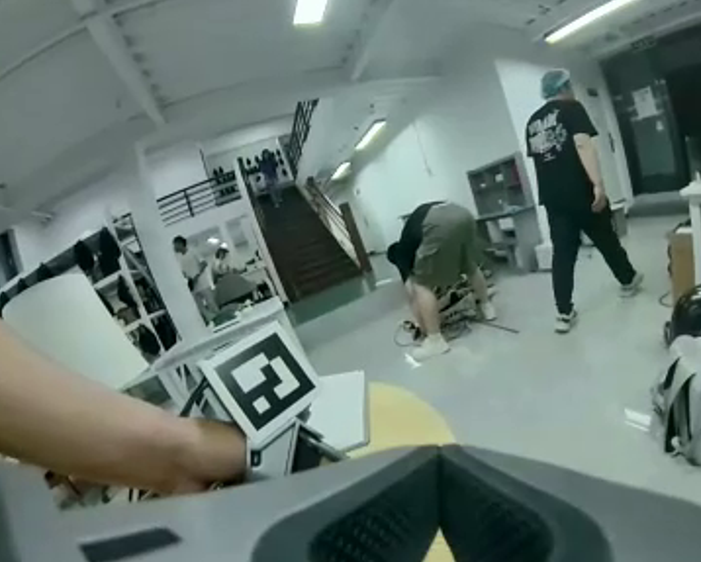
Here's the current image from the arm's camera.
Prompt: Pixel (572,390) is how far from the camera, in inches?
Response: 42.9 in

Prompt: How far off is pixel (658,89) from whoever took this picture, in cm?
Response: 243.9 cm

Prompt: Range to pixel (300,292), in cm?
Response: 531.1 cm

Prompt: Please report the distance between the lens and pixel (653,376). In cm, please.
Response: 84.1 cm

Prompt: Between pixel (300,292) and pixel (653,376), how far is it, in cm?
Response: 499.4 cm

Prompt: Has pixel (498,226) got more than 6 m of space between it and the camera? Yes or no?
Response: no

